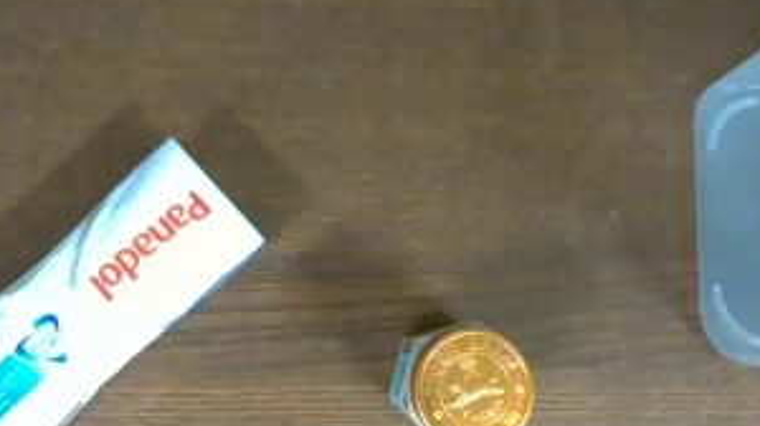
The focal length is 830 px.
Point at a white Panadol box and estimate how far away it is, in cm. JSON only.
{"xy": [19, 366], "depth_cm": 27.1}
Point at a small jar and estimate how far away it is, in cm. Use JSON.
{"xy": [462, 379], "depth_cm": 26.2}
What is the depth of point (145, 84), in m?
0.325
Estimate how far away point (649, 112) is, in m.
0.337
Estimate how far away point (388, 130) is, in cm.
32.9
